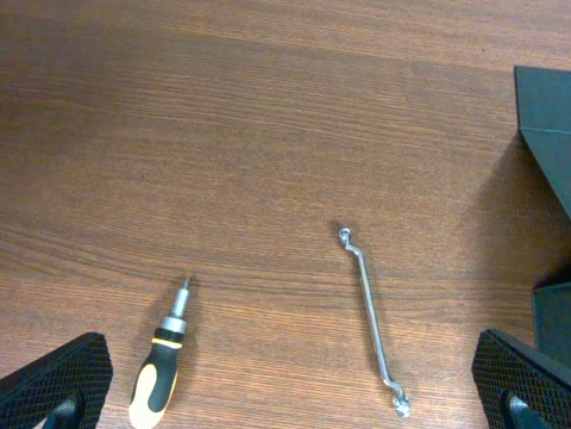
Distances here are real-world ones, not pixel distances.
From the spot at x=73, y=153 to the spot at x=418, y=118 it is 14 in.
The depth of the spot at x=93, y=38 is 17 in.
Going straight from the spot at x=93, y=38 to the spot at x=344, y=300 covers 15 in.
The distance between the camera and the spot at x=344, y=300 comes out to 14 in.
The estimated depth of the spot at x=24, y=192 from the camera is 15 in.
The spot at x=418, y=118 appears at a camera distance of 16 in.
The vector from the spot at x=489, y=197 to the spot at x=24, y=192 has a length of 18 in.
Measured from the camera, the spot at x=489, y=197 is 15 in away.
